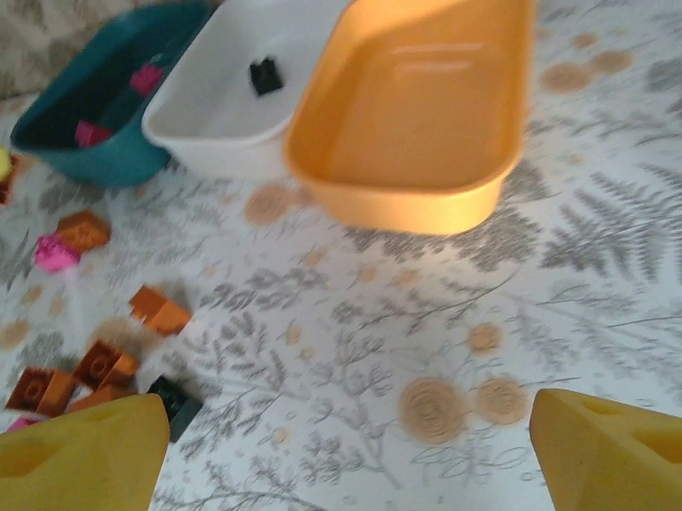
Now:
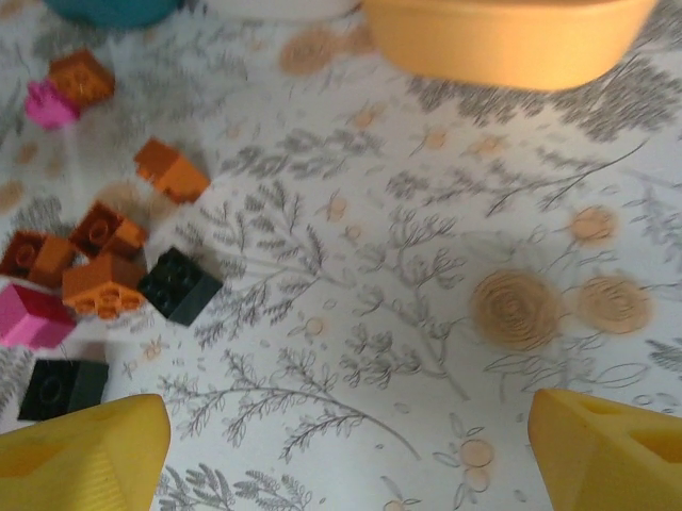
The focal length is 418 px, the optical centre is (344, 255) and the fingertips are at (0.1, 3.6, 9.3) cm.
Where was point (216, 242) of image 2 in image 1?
[197, 367]
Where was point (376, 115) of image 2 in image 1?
[322, 255]
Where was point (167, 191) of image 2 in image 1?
[157, 327]
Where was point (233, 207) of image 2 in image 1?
[211, 336]
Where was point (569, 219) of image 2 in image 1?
[467, 334]
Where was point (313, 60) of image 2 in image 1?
[272, 211]
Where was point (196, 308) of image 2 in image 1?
[182, 426]
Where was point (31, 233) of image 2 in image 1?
[40, 369]
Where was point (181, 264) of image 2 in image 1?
[169, 391]
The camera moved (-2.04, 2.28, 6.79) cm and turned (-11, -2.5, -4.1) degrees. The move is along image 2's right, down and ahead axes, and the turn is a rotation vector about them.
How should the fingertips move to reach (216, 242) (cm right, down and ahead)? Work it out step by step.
Same point in image 1: (197, 367)
Lens distortion: small
Corrected for the turn = (197, 367) rotated by (11, 2.5, 4.1) degrees = (217, 274)
Parallax in y = 274 - 242 = 32 px
Pixels from centre = 274 - 255 = 19 px
Depth = (focal length * move down - pixels from centre * move ahead) / parallax = (418 * 2.28 - 19 * 6.79) / 32 = (953.04 - 129.01) / 32 = 824.03 / 32 = 25.8 cm
Right of the camera = (x - centre x) * depth / focal length = (216 - 344) * 25.8 / 418 = -7.9 cm
Down from the camera = (y - centre y) * depth / focal length = (242 - 255) * 25.8 / 418 = -0.8 cm
From the fingertips = (right, down, depth) - fingertips = (-7.9, -0.8, 25.8) - (0.1, 3.6, 9.3) = (-8.0, -4.4, 16.5) cm
Between the fingers? no
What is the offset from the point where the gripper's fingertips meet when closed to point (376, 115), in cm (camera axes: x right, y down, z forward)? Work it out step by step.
Same point in image 1: (322, 255)
Lens distortion: small
Corrected for the turn = (322, 255) rotated by (11, 2.5, 4.1) degrees = (343, 173)
Parallax in y = 173 - 115 = 58 px
Pixels from centre = 173 - 255 = -82 px
Depth = (focal length * move down - pixels from centre * move ahead) / parallax = (418 * 2.28 - (-82) * 6.79) / 58 = (953.04 - (-556.78)) / 58 = 1509.82 / 58 = 26.0 cm
Right of the camera = (x - centre x) * depth / focal length = (376 - 344) * 26.0 / 418 = 2.0 cm
Down from the camera = (y - centre y) * depth / focal length = (115 - 255) * 26.0 / 418 = -8.7 cm
From the fingertips = (right, down, depth) - fingertips = (2.0, -8.7, 26.0) - (0.1, 3.6, 9.3) = (1.9, -12.3, 16.7) cm
Between the fingers? no
